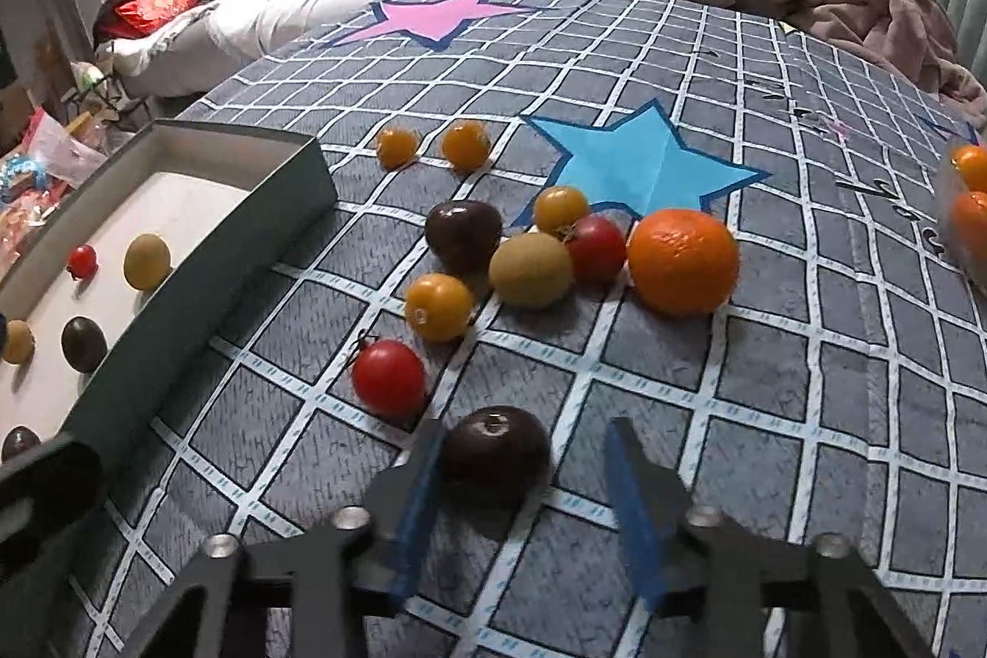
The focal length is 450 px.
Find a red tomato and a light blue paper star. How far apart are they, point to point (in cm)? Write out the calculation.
Red tomato: at (386, 372), depth ≈ 12.4 cm
Light blue paper star: at (636, 166), depth ≈ 20.5 cm
Offset in the image plane ≈ 12.9 cm
Depth offset = 20.5 − 12.4 = 8.1 cm
Total distance = √(offset in the image plane² + depth offset²) = √(12.9² + 8.1²) = 15.2 cm
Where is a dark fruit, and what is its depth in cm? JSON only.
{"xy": [464, 232], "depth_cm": 15.7}
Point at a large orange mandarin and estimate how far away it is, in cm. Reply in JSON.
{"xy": [684, 259], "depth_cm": 13.4}
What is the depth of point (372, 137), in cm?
23.1
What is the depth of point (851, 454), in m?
0.117
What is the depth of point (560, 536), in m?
0.112
